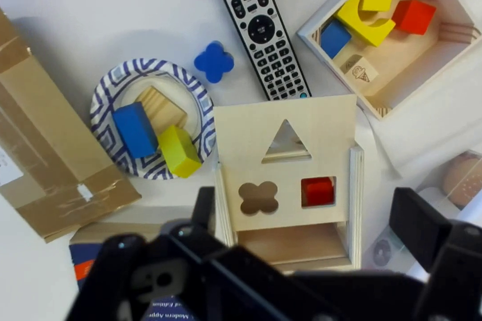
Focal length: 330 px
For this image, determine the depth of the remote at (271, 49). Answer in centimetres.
37 centimetres
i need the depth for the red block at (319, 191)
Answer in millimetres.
322 millimetres
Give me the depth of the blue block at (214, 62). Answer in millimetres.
353 millimetres
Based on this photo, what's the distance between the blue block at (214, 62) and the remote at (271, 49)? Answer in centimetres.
7 centimetres
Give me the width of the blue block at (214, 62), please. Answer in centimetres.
3 centimetres
